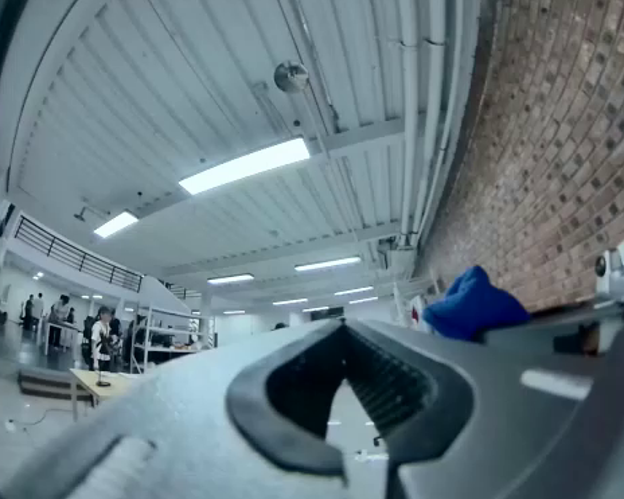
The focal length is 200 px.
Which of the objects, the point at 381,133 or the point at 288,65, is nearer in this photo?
the point at 288,65

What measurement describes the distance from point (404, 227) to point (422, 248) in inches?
47.87

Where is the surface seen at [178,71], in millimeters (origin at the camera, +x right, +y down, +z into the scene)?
(-985, -1185, 958)

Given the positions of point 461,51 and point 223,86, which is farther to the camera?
point 223,86

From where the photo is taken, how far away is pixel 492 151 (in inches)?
33.75

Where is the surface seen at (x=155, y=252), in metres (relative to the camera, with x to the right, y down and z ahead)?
(-3.234, 0.143, 3.696)

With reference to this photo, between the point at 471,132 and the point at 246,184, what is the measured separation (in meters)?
2.18

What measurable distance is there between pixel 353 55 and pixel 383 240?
10.443ft

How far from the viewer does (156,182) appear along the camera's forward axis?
1.95 meters

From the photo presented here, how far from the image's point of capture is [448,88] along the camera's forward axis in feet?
3.23

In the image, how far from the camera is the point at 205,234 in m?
3.14

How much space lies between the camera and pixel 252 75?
107.0cm

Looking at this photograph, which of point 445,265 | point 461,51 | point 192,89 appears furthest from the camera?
point 445,265

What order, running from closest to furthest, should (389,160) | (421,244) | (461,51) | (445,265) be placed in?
(461,51) < (389,160) < (445,265) < (421,244)

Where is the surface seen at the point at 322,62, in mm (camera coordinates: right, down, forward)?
(37, -1243, 1005)

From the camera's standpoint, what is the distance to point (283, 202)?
2.49 metres

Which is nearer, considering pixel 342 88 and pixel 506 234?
pixel 506 234

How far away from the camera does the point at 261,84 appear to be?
3.715ft

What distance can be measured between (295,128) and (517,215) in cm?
173.3

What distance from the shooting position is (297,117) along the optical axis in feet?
4.62

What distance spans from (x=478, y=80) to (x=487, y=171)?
0.61 metres

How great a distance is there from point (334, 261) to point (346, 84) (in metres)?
2.77

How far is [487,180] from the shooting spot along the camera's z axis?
1.02 metres
